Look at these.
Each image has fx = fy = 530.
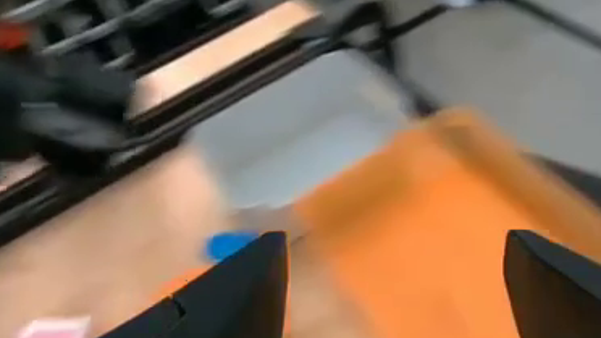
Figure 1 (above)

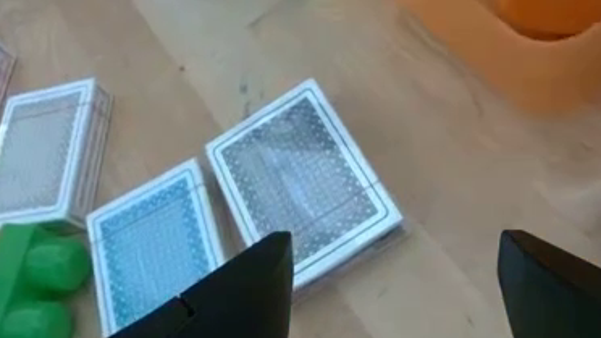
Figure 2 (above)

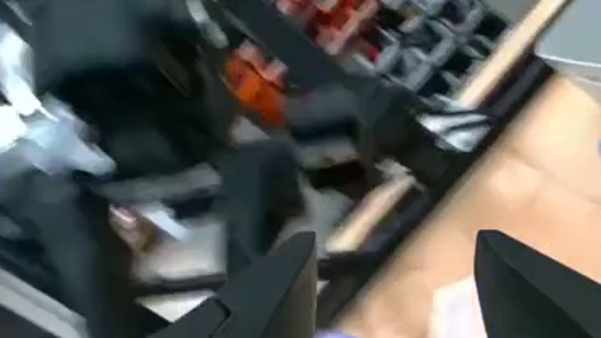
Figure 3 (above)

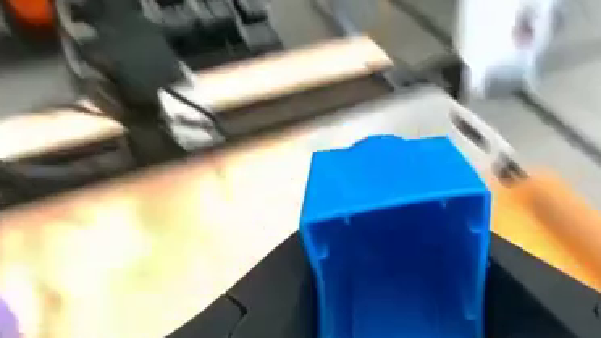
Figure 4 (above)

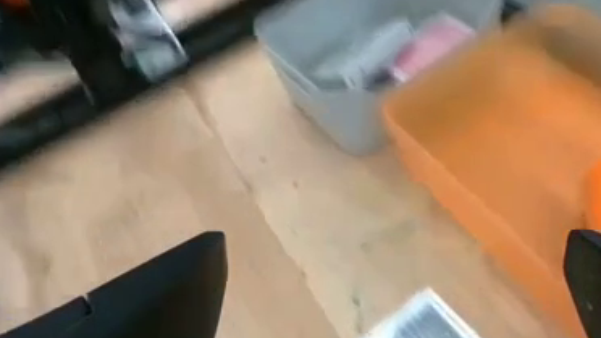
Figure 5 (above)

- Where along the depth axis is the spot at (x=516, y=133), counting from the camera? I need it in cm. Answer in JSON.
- {"answer_cm": 41.7}
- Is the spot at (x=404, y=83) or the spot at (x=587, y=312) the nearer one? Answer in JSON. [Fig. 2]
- {"answer": "spot at (x=587, y=312)"}
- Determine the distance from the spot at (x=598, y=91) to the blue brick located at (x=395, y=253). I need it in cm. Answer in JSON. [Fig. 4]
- {"answer_cm": 249.5}
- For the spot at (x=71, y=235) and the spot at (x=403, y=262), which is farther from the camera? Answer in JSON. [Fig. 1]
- {"answer": "spot at (x=71, y=235)"}
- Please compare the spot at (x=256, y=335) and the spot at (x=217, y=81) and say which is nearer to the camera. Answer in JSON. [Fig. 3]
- {"answer": "spot at (x=256, y=335)"}
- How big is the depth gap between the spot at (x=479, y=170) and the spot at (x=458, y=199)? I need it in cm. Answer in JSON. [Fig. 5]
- {"answer_cm": 6.3}
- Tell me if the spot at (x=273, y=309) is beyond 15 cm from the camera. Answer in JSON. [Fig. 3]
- {"answer": false}
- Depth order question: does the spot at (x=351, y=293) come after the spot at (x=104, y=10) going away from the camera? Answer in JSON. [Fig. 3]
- {"answer": true}
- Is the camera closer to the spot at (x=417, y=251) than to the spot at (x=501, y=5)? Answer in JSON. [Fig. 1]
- {"answer": true}
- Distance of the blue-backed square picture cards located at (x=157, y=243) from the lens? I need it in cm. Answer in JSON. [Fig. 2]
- {"answer_cm": 25.6}
